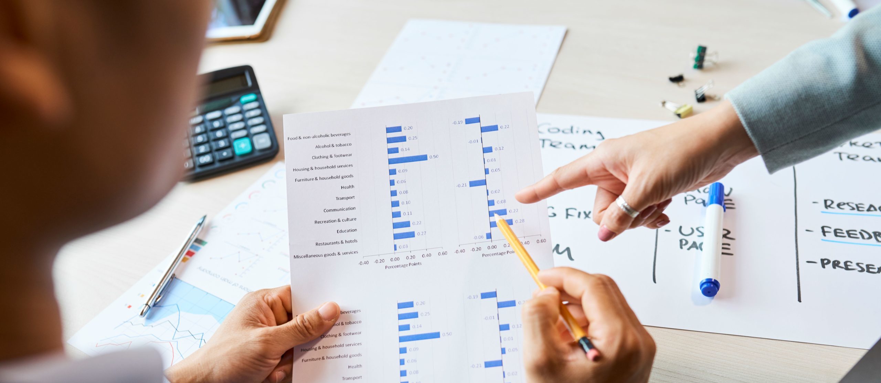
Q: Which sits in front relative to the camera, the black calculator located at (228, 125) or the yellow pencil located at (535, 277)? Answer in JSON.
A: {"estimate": "yellow pencil"}
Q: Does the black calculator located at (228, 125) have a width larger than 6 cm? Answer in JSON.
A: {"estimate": true}
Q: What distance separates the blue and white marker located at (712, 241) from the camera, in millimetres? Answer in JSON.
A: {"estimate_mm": 576}
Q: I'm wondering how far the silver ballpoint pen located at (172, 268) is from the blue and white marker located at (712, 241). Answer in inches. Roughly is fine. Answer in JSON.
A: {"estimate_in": 20}
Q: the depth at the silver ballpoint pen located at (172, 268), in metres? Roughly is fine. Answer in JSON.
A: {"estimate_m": 0.62}
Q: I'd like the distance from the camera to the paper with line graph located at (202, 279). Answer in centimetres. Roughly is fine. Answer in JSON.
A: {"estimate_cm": 62}
